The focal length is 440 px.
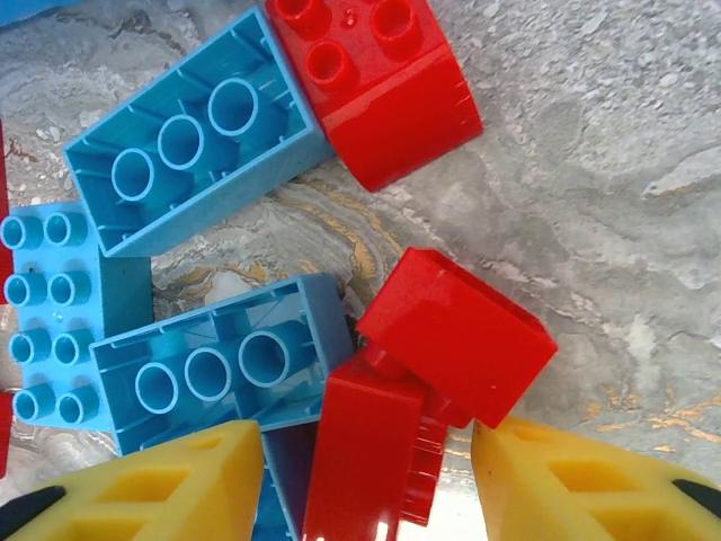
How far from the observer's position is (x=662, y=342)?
0.319 feet

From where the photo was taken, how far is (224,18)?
124mm

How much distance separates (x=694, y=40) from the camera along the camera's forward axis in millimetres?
93

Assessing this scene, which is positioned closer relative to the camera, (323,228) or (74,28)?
(323,228)

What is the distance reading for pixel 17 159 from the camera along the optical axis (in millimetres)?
149

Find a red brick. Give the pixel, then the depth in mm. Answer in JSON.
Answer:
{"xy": [451, 338], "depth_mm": 80}

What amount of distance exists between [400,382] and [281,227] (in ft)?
0.190

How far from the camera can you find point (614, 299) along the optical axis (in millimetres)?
99

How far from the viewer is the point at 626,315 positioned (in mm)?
99

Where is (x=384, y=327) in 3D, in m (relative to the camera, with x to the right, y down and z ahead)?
(0.004, 0.011, 0.083)

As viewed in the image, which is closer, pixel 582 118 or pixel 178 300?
pixel 582 118

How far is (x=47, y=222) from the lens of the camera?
117 millimetres

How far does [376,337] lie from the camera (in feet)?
0.275

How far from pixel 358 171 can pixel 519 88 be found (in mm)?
43

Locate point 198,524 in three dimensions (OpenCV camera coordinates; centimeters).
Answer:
(-2.3, 3.6, 6.1)

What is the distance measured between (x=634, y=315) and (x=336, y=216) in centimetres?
7.5

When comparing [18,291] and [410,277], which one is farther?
[18,291]

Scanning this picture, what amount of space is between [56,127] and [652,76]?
0.171 m
